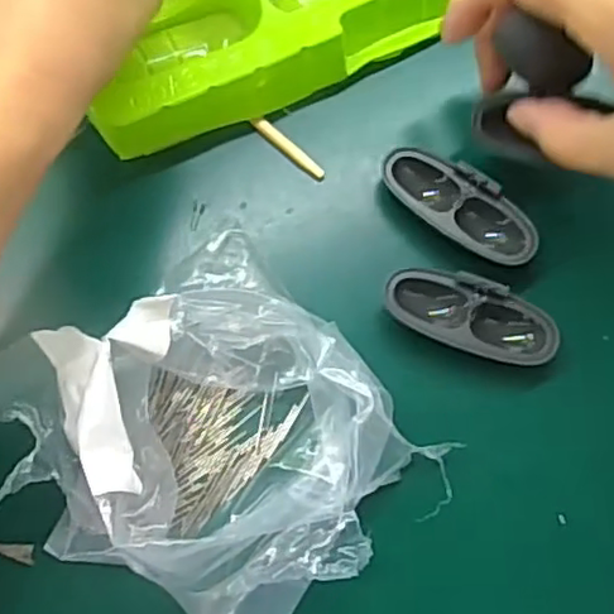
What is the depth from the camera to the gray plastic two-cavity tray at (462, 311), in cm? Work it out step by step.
Edges: (385, 285), (560, 343)
Physical size parallel to the image plane ~ 7.3 cm
Size in the image = sqrt((560 - 385)**2 + (343 - 285)**2) = 184 px
Focal length ~ 780 px
Distance = focal length * physical size / size in the image = 780 * 7.3 / 184 = 30.9 cm
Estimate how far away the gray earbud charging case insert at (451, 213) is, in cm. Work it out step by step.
Edges: (386, 155), (536, 254)
Physical size parallel to the image plane ~ 7.2 cm
Size in the image = sqrt((536 - 386)**2 + (254 - 155)**2) = 180 px
Distance = focal length * physical size / size in the image = 780 * 7.2 / 180 = 31.2 cm
